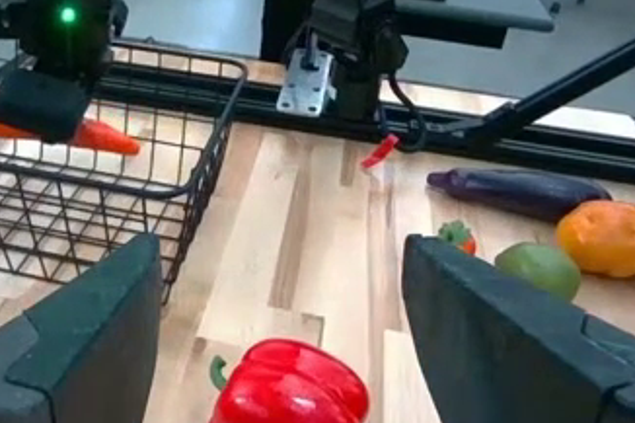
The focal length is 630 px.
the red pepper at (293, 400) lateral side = right
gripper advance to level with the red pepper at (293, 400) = 16.5 cm
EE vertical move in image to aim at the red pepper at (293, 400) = down
